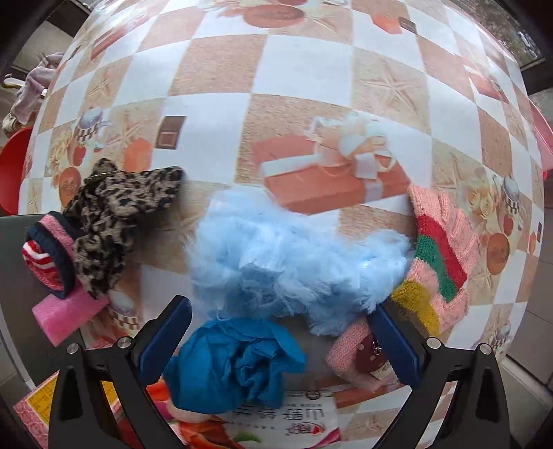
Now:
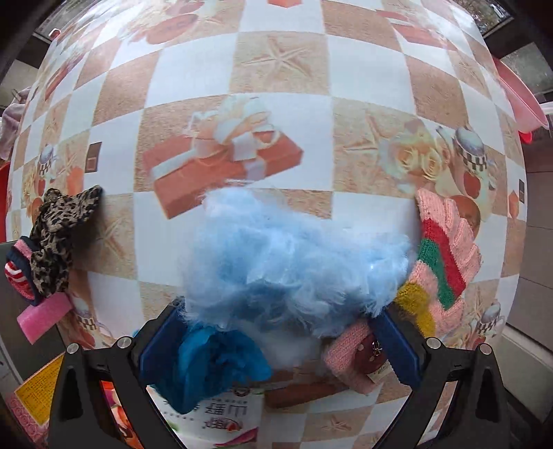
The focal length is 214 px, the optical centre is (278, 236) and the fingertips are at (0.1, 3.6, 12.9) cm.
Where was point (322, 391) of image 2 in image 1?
[368, 394]
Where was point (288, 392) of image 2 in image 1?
[348, 394]
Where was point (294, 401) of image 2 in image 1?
[348, 402]
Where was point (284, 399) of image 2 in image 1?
[341, 401]
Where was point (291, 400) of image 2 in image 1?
[346, 401]
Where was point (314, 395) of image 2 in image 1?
[363, 398]
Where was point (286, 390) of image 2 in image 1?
[347, 393]
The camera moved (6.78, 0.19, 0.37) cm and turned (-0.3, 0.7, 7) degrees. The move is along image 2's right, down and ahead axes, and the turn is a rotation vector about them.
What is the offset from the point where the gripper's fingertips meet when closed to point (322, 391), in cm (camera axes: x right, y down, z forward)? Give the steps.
Match in image 1: (368, 394)
Lens distortion: too large to triangulate
Depth by eye: about 13.9 cm
Right of the camera: about 3.7 cm
Down from the camera: about 12.8 cm
Offset = (right, down, depth) - fingertips = (3.7, 12.8, 13.9) - (0.1, 3.6, 12.9) = (3.6, 9.2, 1.0) cm
Between the fingers? no
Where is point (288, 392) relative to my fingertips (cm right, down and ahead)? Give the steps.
Match in image 1: (348, 394)
Lens distortion: too large to triangulate
Depth by eye: about 13.9 cm
Right of the camera: about 0.8 cm
Down from the camera: about 12.7 cm
Offset = (right, down, depth) - fingertips = (0.8, 12.7, 13.9) - (0.1, 3.6, 12.9) = (0.7, 9.1, 1.0) cm
Between the fingers? no
